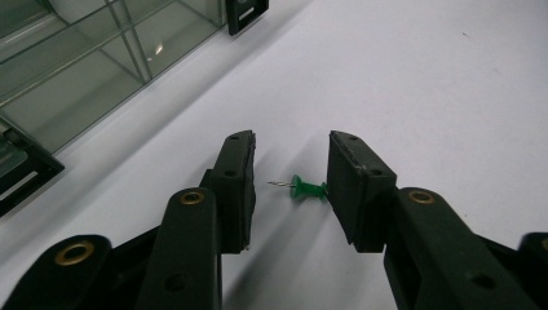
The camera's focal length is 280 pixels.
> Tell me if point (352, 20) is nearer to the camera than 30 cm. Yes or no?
Yes
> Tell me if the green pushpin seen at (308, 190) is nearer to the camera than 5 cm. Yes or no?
No
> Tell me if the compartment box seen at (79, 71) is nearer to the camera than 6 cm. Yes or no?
No
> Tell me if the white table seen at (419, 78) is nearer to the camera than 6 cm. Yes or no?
No
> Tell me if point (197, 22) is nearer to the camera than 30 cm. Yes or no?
Yes
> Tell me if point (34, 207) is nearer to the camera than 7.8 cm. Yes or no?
No
